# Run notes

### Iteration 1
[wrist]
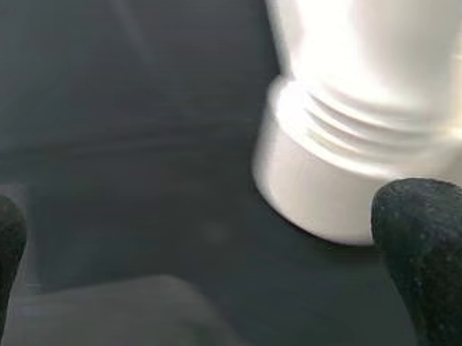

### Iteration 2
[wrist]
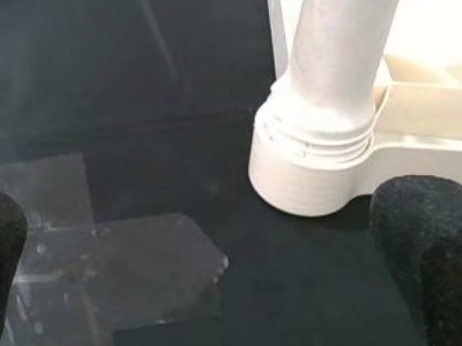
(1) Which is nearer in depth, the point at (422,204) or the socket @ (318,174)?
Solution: Comparing how far the point at (422,204) and the socket @ (318,174) are from the camera, the nearer is the point at (422,204).
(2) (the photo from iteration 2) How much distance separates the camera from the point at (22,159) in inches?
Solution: The distance between the lens and the point at (22,159) is 12.0 inches.
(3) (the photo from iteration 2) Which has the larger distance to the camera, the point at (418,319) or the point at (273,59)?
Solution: Comparing how far the point at (418,319) and the point at (273,59) are from the camera, the farther is the point at (273,59).
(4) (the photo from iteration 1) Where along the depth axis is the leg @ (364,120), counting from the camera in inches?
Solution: The leg @ (364,120) lies at roughly 6.7 inches from the camera.
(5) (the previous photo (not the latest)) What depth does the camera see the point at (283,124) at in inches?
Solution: The camera sees the point at (283,124) at a depth of 7.3 inches.
